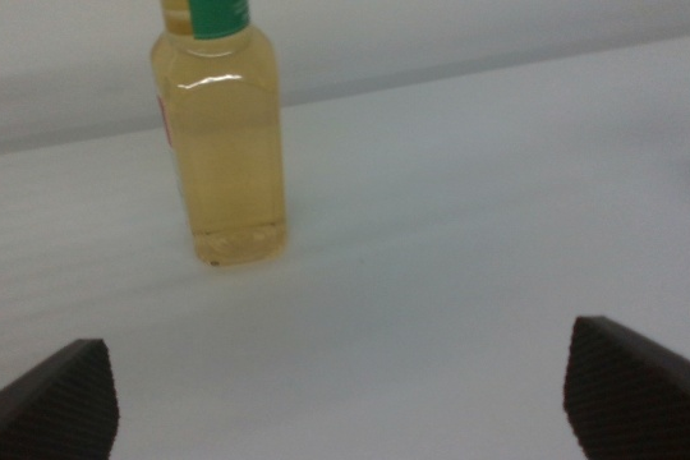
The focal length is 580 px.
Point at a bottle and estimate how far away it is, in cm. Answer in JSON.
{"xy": [211, 51], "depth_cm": 27.7}
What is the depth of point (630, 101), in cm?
49.8
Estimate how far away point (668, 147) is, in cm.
45.3
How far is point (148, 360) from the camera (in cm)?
32.4
